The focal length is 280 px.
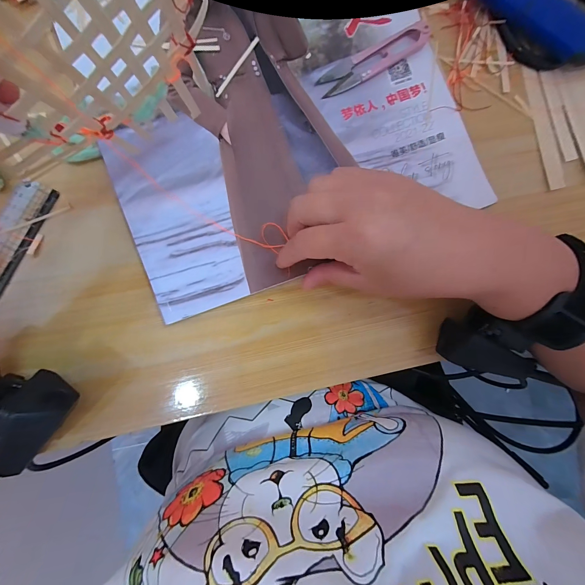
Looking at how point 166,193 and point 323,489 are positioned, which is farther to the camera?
point 166,193

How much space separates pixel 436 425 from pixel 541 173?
0.242m

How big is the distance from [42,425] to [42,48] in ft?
0.650

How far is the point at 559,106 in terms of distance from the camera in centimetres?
25.2

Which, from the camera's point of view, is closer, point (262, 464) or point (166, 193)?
point (262, 464)

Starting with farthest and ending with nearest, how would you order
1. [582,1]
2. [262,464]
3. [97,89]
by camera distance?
[582,1] → [262,464] → [97,89]

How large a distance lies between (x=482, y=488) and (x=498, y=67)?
0.333m

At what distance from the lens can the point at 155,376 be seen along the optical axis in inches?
8.71

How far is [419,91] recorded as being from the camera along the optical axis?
0.240m

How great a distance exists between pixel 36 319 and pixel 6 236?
0.219 feet

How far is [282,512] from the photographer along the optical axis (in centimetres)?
16.0

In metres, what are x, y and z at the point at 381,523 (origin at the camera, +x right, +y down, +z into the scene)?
(0.045, 0.119, 0.143)

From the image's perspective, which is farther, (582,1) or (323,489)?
(582,1)

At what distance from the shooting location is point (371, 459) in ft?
0.582

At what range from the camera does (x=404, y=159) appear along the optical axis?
23.7 centimetres

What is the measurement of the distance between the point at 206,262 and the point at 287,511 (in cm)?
17.4

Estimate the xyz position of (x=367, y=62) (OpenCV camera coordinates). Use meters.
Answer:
(0.063, -0.192, 0.234)

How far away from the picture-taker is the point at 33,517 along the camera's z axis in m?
0.449

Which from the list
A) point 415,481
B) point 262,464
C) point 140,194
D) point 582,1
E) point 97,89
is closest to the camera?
point 97,89

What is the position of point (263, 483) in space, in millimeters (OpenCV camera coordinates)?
(-19, 122, 179)

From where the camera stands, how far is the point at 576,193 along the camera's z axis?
0.253 meters

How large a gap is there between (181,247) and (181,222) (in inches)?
0.78

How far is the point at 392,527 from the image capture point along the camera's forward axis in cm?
14.1
